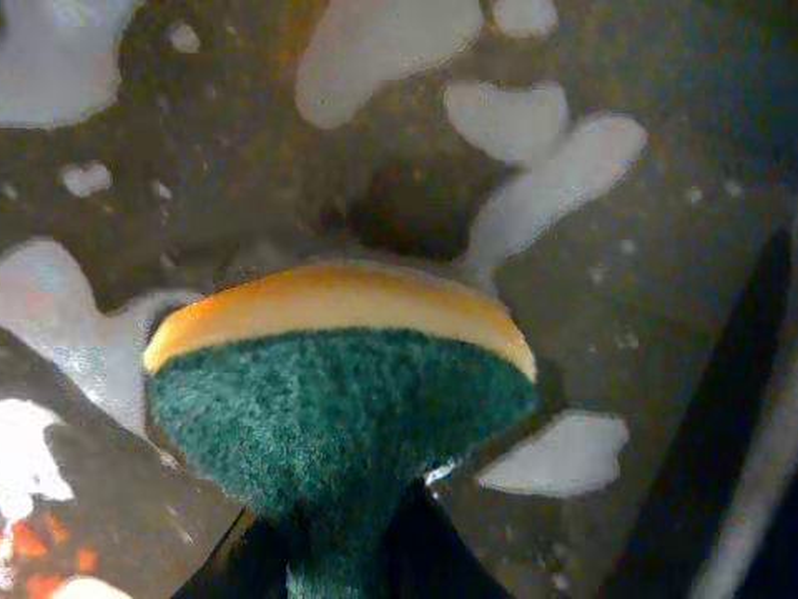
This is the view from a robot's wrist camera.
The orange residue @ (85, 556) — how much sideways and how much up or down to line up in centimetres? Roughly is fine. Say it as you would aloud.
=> Left: five centimetres, down: two centimetres.
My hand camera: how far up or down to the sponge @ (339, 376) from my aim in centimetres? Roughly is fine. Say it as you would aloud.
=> Up: three centimetres.
